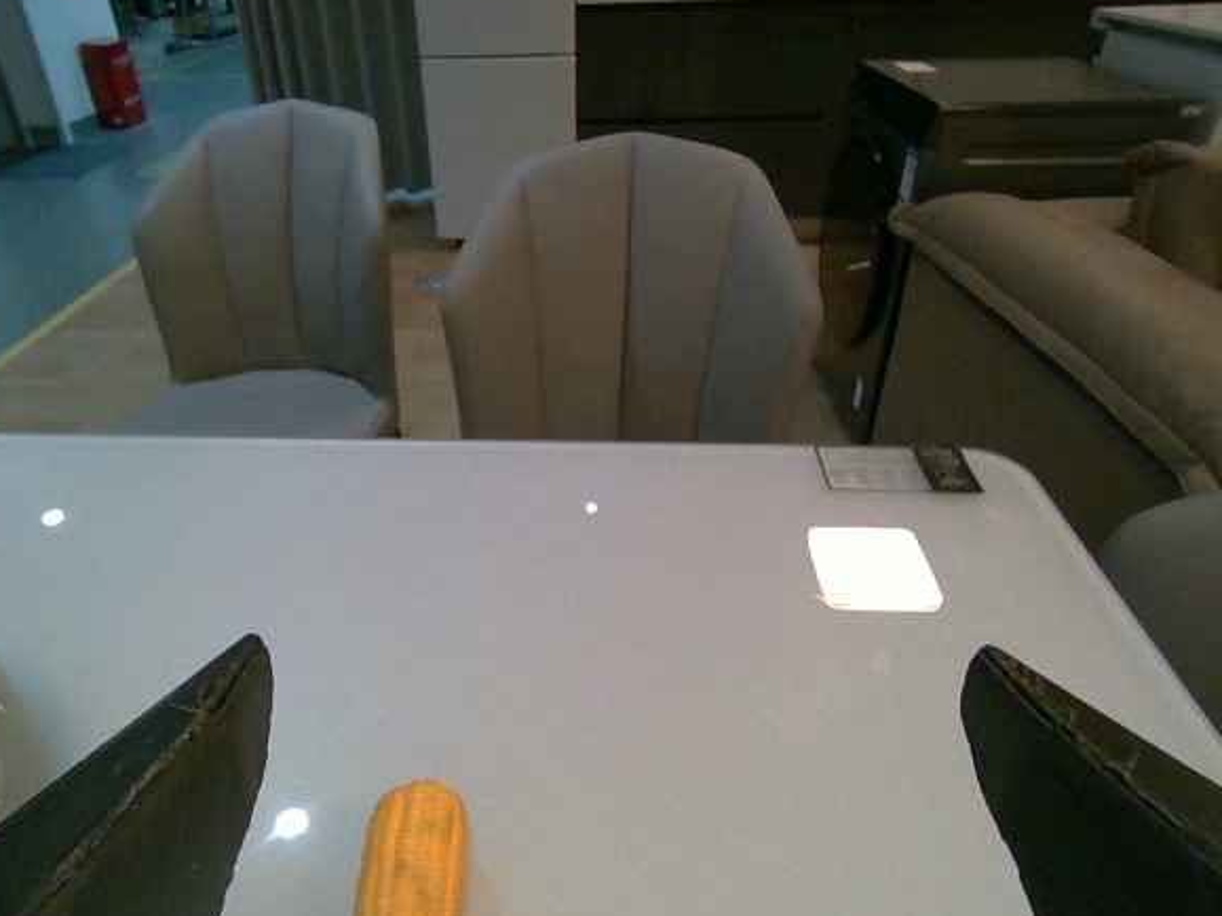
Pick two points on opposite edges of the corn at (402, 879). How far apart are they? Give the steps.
Physical size ≈ 4.8 cm
Endpoints: (362, 875), (465, 887)
Size in the image = √((465 − 362)² + (887 − 875)²) = 104 px
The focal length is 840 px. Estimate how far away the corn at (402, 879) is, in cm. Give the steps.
Depth = focal length × physical size ÷ size in the image = 840 × 4.8 ÷ 104 = 38.8 cm
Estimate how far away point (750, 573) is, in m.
0.674
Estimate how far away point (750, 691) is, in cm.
56.8
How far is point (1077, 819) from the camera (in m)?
0.081
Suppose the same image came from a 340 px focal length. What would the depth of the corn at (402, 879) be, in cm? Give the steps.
Depth = focal length × physical size ÷ size in the image = 340 × 4.8 ÷ 104 = 15.7 cm
